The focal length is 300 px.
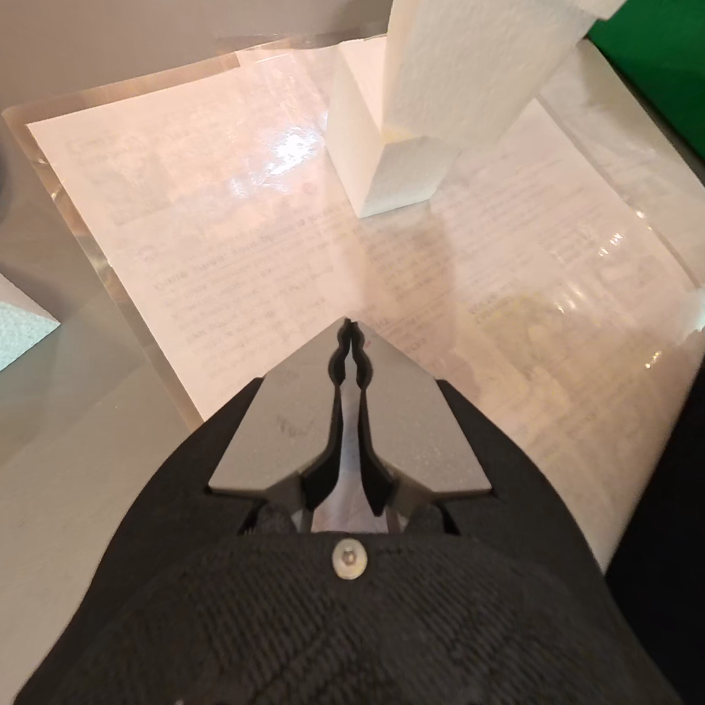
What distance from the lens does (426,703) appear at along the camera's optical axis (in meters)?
0.037

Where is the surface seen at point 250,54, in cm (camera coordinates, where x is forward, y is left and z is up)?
(16.8, 5.8, 16.9)

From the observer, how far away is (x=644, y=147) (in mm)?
224

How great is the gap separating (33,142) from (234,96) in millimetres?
96

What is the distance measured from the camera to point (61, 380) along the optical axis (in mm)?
122

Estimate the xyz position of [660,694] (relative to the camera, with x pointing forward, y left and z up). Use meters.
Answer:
(0.040, -0.042, -0.046)

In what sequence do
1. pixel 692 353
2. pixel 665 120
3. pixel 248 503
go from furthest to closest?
pixel 665 120 → pixel 692 353 → pixel 248 503

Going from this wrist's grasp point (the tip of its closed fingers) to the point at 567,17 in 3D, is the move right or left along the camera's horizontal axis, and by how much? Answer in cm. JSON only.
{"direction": "right", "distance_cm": 5.5}

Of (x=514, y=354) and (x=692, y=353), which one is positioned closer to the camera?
(x=514, y=354)

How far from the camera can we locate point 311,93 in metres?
0.172

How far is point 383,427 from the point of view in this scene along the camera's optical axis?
0.259ft

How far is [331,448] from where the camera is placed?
73 millimetres

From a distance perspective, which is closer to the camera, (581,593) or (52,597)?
(581,593)

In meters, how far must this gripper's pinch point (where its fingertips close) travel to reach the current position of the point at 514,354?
0.094

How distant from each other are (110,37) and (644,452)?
366 mm

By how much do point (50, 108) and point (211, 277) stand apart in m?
0.109

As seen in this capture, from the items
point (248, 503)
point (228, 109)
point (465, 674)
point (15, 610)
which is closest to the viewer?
point (465, 674)

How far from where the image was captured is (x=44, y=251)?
5.09 inches

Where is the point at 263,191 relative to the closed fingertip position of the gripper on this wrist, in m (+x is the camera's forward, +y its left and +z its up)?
(0.004, 0.046, 0.070)

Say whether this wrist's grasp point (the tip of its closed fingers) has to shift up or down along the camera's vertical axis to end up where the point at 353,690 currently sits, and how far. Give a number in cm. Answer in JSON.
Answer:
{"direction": "down", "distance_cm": 5.8}

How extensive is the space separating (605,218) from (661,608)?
0.221 m

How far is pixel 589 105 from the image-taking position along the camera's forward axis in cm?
22.1

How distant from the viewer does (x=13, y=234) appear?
0.128m

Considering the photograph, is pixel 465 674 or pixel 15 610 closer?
pixel 465 674

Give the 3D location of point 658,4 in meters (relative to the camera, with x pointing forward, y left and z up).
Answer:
(0.203, -0.210, 0.239)

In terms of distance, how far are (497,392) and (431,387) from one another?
0.088m

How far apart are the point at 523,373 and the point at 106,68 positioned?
0.269 metres
